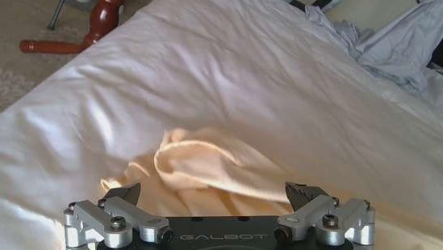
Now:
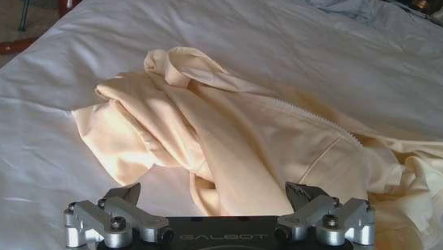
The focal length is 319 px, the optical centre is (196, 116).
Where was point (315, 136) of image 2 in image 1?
out of view
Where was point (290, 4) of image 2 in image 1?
[338, 62]
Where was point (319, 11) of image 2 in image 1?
[366, 74]
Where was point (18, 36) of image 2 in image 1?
[46, 34]
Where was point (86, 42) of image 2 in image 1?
[105, 98]
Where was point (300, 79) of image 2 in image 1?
[350, 174]
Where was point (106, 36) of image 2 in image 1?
[131, 90]
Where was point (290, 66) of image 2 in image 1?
[339, 154]
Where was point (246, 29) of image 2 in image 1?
[293, 96]
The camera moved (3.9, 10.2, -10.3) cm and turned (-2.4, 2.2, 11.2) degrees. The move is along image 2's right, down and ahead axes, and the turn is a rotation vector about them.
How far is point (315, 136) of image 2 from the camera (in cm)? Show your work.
In image 1: out of view, so can't triangulate
Estimated depth ≈ 34.4 cm
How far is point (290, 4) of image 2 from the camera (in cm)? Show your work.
In image 1: (338, 62)
Lens distortion: small
With the camera's turn undone = (338, 62) rotated by (2.4, -2.2, -11.2) degrees = (311, 24)
Disparity in x = 311 - 290 = 21 px
Pixels from centre = 311 - 196 = 115 px
Depth = (focal length * move right - pixels from centre * move ahead) / disparity = (319 * 3.9 - 115 * (-10.3)) / 21 = (1244.1 - (-1184.5)) / 21 = 2428.6 / 21 = 115.6 cm
